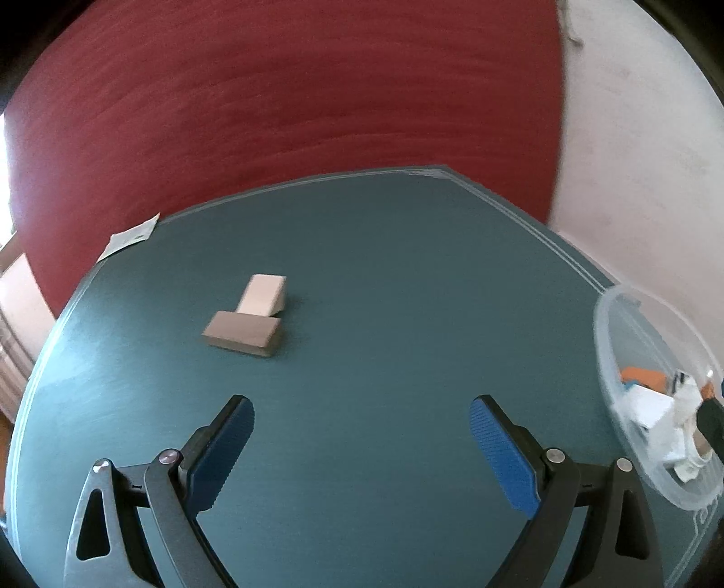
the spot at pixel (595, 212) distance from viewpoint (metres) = 0.68
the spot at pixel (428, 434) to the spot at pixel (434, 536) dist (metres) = 0.05
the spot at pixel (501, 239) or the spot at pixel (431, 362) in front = spot at pixel (431, 362)
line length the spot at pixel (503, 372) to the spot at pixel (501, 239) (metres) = 0.17
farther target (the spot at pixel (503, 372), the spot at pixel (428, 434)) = spot at pixel (503, 372)
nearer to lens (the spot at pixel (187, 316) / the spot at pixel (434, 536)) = spot at pixel (434, 536)
